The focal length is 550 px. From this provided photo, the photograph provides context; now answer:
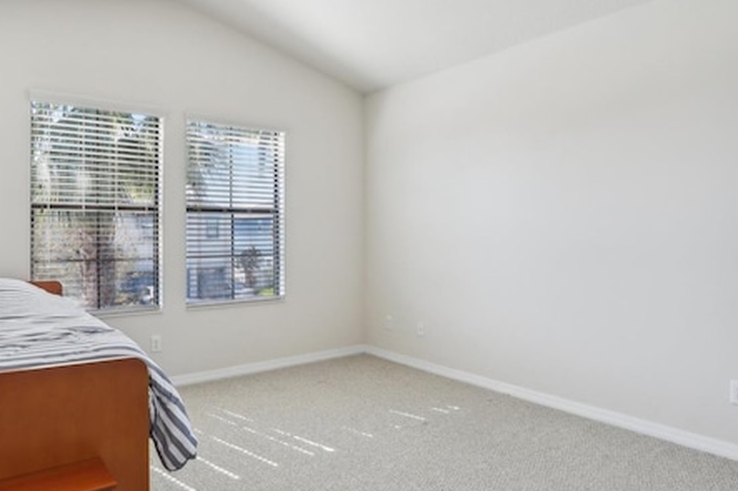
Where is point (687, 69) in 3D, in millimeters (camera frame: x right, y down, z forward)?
(1691, -946, 3113)

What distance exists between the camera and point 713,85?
302cm

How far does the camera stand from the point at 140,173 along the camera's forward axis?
385 centimetres

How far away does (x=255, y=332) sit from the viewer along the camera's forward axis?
4.43m

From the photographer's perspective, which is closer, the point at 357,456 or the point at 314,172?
the point at 357,456

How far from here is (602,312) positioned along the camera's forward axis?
3.49 meters

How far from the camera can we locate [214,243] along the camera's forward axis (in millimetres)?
4260

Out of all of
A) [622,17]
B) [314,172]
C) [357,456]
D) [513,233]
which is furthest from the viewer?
[314,172]

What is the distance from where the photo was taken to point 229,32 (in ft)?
14.0

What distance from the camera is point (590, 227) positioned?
354 cm

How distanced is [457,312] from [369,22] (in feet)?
7.35

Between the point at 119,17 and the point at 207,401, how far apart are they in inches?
107

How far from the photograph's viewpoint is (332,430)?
314 cm

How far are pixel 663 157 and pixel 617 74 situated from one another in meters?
0.59

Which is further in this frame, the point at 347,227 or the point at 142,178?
the point at 347,227

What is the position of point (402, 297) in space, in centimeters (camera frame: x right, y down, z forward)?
(27, 44, 479)

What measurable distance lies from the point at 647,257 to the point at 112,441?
115 inches

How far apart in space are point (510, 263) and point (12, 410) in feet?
10.5

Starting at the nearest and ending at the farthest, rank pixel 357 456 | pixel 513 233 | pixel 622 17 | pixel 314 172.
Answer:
pixel 357 456, pixel 622 17, pixel 513 233, pixel 314 172

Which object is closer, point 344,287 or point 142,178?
point 142,178

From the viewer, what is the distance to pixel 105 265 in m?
3.71

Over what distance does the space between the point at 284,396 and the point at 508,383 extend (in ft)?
5.17

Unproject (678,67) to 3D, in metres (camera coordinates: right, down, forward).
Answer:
(1.66, -0.97, 3.14)
